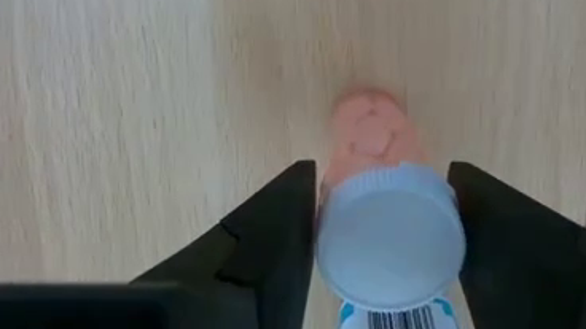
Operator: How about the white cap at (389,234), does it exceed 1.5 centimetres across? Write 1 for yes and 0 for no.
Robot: 1
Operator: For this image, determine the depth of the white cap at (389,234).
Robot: 8.9 centimetres.
